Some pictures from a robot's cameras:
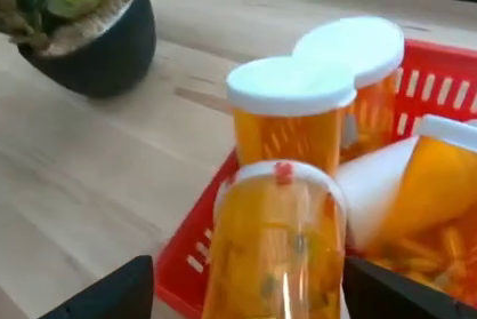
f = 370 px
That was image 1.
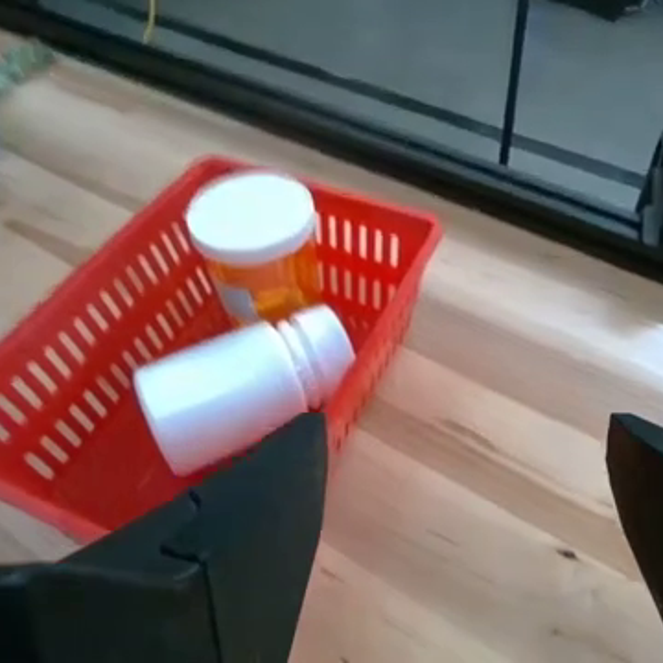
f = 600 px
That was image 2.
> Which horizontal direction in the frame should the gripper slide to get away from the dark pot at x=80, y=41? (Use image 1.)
right
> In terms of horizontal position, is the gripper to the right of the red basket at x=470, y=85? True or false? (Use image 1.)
false
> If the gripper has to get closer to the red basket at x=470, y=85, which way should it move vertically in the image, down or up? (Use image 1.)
up
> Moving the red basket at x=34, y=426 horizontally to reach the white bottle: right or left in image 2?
right
